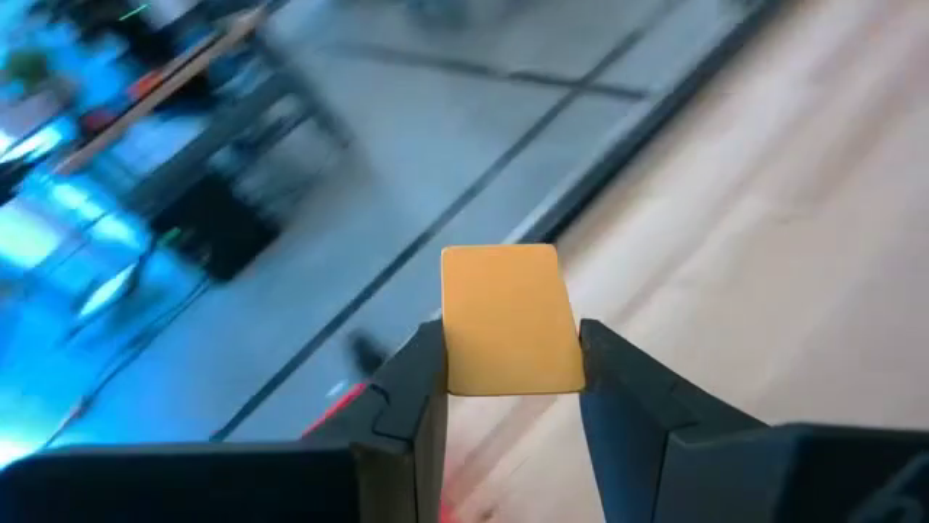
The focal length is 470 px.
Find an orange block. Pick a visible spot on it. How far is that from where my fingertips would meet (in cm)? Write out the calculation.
Where the fingertips would meet: at (511, 348), depth ≈ 11.0 cm
Orange block: at (505, 315), depth ≈ 10.4 cm
Ahead = object depth - fingertip depth = 10.4 - 11.0 = -0.6 cm
Right of the fingertips ≈ -0.2 cm
Down from the fingertips ≈ -0.8 cm
Straight-line distance = √(ahead² + right² + down²) = √((-0.6)² + (-0.2)² + (-0.8)²) = 1.0 cm
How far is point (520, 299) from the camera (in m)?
0.106
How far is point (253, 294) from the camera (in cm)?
240.0
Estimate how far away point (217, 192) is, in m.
2.487
